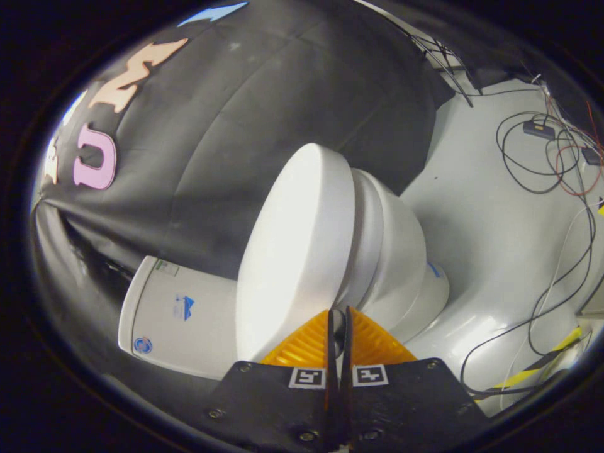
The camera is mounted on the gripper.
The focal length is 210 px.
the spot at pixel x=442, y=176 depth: 50.5 centimeters
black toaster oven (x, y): Not found
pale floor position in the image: x=496, y=239
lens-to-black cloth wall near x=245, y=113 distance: 48.8 centimeters
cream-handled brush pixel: Cream-handled brush not found
